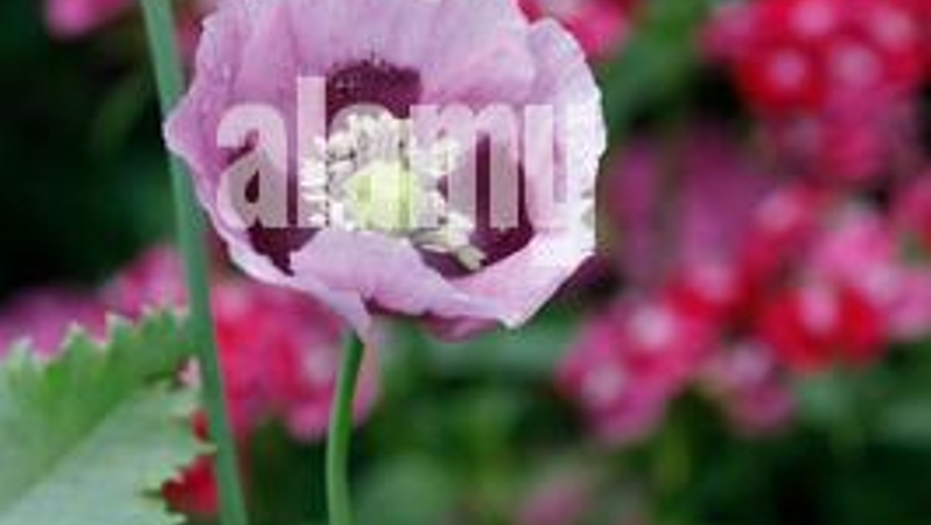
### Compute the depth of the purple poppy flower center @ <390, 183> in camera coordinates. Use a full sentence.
Judging by eye, the purple poppy flower center @ <390, 183> is 112.7cm from the camera.

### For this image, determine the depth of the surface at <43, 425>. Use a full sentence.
The distance from the camera to the surface at <43, 425> is 118.2cm.

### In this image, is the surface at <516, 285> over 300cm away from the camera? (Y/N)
N.

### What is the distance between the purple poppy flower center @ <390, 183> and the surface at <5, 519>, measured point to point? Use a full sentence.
distance from the purple poppy flower center @ <390, 183> to the surface at <5, 519> is roughly 12.6cm

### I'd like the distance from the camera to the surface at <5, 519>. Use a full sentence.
From the viewpoint of this photo, the surface at <5, 519> is 118.3cm away.

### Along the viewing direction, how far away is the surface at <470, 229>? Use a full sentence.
Looking through the camera, the surface at <470, 229> is about 114.7cm away.

